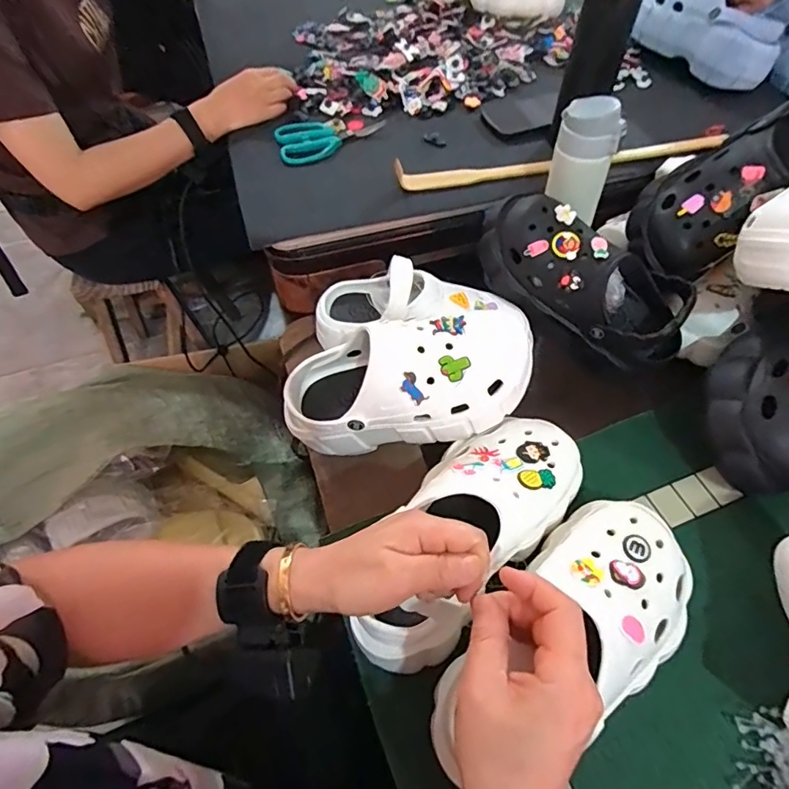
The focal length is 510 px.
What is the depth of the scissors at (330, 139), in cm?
70.2
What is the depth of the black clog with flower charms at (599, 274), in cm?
55.7
